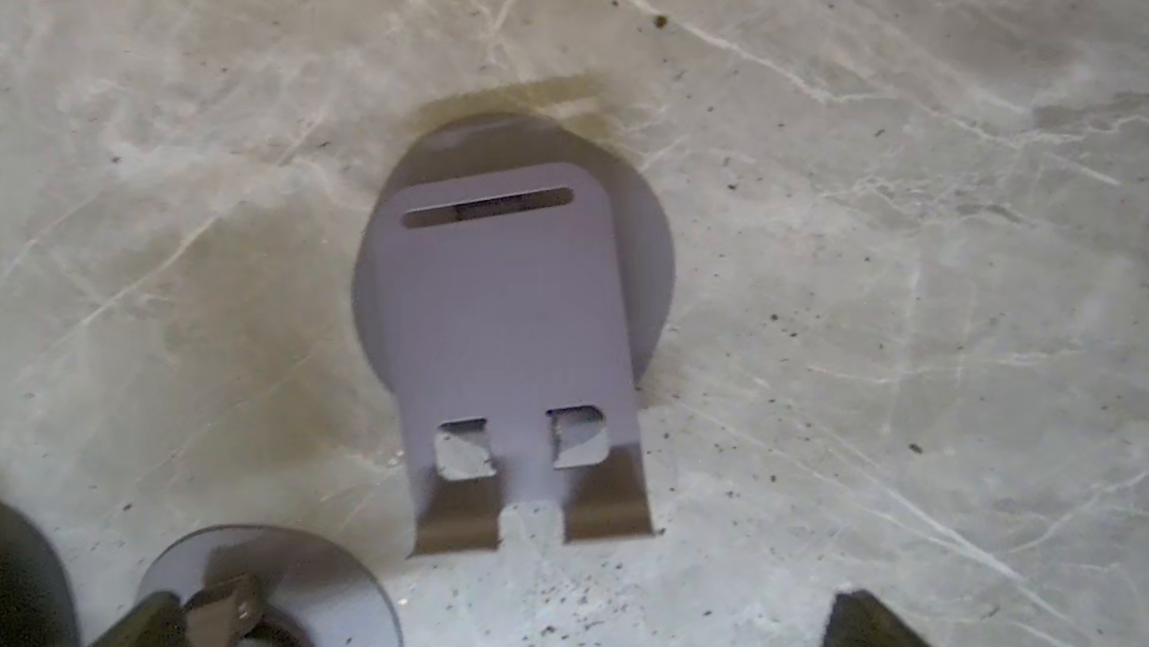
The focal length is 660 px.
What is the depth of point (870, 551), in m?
0.174
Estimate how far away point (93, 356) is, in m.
0.193
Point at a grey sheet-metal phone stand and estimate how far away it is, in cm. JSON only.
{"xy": [491, 282], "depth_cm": 16.4}
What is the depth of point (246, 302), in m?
0.188
